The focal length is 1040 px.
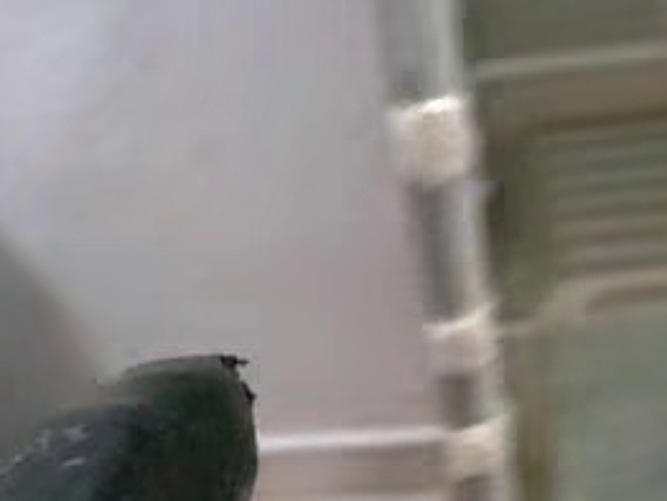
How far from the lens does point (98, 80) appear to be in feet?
3.273

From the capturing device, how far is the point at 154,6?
3.142 ft

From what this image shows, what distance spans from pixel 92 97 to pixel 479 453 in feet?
1.855

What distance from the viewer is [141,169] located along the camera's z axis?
1.035 meters

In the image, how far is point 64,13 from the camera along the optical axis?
974mm

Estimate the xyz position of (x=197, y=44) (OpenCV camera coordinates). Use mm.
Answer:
(-116, -180, 966)

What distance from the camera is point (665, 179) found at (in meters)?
0.752

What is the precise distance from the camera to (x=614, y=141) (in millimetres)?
814

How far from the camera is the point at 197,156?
102.0 centimetres

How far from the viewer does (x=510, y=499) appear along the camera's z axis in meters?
0.636

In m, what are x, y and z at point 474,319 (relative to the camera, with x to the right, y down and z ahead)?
(0.076, 0.037, 0.556)

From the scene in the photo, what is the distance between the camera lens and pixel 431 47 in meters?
0.487

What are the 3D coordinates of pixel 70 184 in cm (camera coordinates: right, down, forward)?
(-24.7, -6.0, 105.5)
